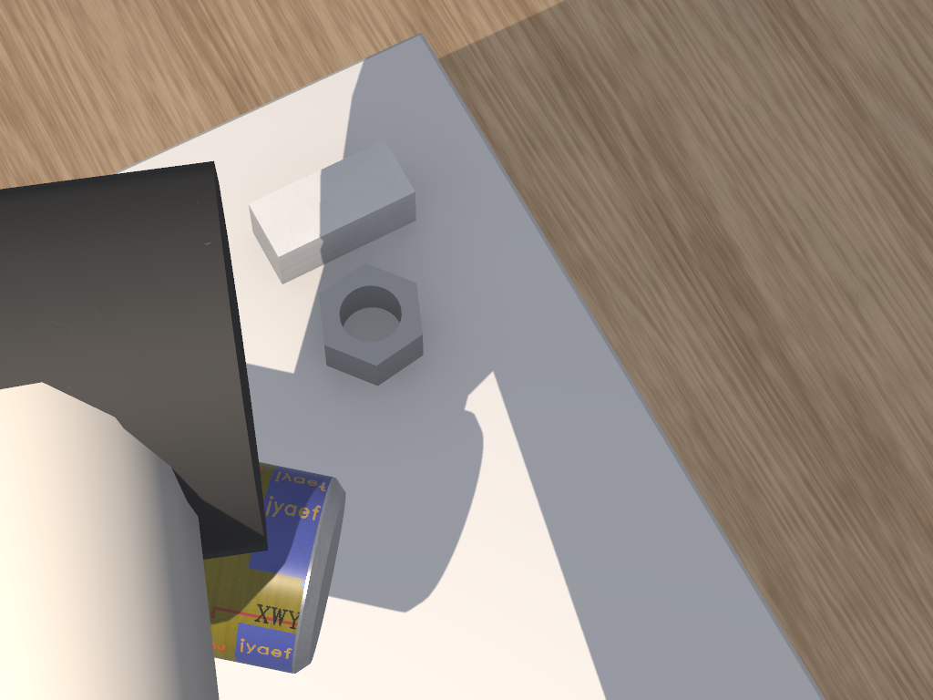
3D dist the block located at (333, 211) to the spot at pixel (545, 669): 8 inches
depth to the nut located at (368, 294): 41 inches
the spot at pixel (545, 669) z-depth: 39 inches
